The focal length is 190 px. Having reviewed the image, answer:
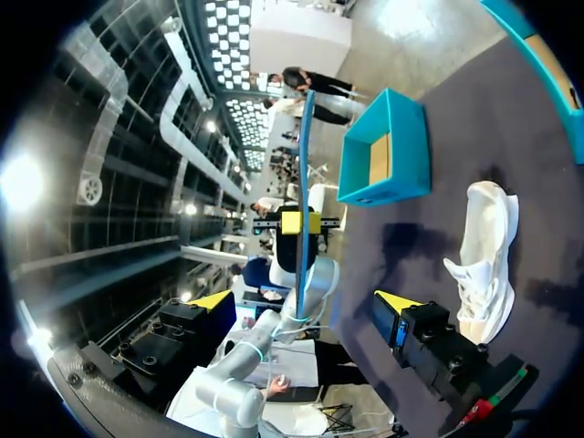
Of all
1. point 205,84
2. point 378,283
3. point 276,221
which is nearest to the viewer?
point 276,221

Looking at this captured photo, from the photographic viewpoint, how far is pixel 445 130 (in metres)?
0.359

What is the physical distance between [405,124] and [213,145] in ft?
25.687

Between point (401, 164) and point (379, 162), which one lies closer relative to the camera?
point (401, 164)

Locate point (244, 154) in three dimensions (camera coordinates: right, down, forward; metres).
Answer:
(-2.502, -2.873, 7.278)

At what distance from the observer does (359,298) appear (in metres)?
0.728

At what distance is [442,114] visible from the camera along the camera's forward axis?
0.363 meters

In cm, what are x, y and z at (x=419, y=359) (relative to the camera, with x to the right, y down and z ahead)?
(4.7, 5.5, 5.4)

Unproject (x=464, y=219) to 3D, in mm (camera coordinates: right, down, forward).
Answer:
(345, -11, 308)

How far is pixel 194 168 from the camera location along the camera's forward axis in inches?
231.90

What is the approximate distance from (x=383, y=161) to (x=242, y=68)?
6.843 m

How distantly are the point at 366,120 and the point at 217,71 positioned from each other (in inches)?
285.44

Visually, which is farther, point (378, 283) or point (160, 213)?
point (160, 213)

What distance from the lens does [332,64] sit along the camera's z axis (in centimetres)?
420.4

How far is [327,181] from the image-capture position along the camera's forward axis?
14.451 ft

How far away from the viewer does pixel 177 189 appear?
522.7cm

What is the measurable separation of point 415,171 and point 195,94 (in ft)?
22.190

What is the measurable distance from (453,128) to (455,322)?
458 mm

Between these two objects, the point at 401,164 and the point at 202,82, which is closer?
the point at 401,164

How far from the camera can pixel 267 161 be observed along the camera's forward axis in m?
6.915

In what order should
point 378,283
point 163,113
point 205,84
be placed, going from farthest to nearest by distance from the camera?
point 205,84, point 163,113, point 378,283

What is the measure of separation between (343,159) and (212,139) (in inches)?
292.64

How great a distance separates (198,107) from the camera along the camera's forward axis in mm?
4866
